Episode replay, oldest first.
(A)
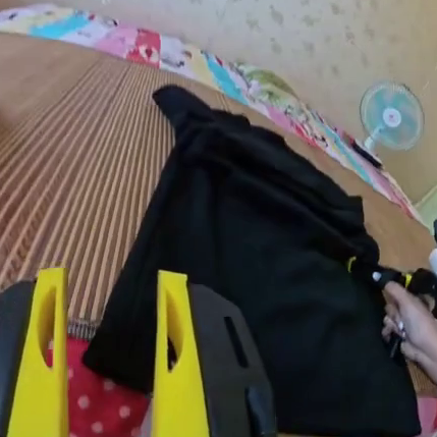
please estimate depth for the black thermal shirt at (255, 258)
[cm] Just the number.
39.8
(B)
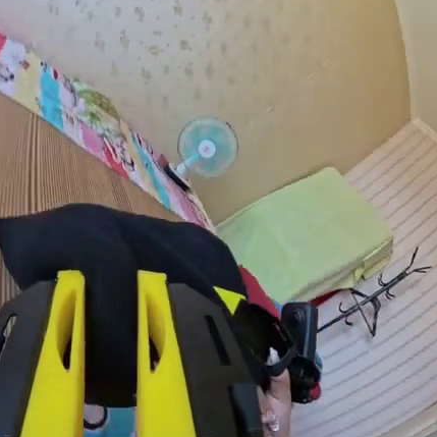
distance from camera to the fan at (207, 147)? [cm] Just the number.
209.3
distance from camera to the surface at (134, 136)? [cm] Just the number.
198.3
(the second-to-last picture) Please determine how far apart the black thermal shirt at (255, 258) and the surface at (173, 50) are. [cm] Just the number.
138.1
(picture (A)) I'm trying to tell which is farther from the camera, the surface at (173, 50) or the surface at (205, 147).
surface at (173, 50)
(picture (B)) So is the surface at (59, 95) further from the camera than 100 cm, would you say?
Yes
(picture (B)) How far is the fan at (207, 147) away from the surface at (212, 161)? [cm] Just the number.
10.2
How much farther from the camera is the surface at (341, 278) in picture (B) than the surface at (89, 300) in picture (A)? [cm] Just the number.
263.6
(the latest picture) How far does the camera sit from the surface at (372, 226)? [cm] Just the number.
283.4
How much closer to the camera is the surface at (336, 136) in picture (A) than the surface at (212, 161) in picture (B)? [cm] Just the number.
27.9
